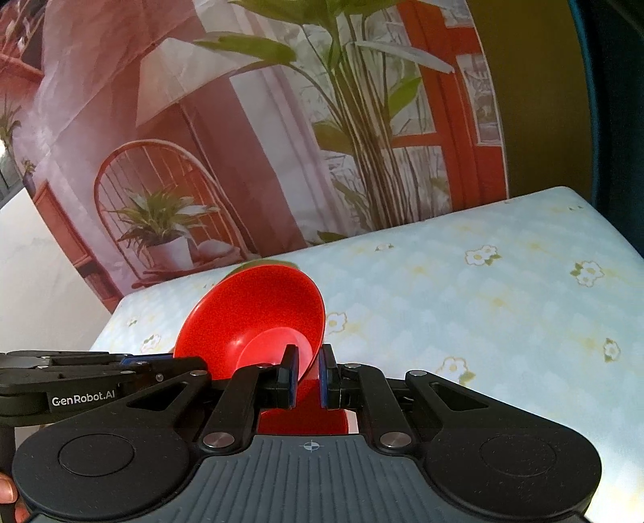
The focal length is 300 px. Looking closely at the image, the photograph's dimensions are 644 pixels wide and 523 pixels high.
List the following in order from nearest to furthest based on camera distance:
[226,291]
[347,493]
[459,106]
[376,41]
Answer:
1. [347,493]
2. [226,291]
3. [376,41]
4. [459,106]

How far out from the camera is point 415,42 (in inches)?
12.17

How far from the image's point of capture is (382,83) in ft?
1.199

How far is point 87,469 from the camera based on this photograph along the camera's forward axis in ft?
0.122

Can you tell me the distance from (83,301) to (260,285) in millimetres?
1114

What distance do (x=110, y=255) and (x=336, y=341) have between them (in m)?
0.765

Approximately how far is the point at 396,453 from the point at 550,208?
465 millimetres

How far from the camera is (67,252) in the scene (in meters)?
0.797

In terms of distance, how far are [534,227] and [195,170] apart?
58.7 centimetres

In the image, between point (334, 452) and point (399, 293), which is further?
point (399, 293)

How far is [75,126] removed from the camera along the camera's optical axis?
48.8cm

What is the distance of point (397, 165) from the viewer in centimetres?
44.7

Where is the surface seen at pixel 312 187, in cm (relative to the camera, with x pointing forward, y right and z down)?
(51.4, 0.8, -16.5)

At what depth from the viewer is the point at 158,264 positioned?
0.730 metres

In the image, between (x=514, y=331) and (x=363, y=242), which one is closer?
(x=514, y=331)

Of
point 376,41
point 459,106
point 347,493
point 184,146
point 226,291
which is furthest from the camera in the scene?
point 184,146

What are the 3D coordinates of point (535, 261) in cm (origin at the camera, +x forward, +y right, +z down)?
(27.6, 26.5, -2.3)

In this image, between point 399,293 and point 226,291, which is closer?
point 226,291

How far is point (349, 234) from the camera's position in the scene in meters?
0.562

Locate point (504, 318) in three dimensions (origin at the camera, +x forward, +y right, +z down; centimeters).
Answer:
(24.5, 19.0, 3.6)

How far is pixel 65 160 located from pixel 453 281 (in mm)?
901

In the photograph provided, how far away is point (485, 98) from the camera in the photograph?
0.335 meters

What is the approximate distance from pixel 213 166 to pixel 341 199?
24.8 cm
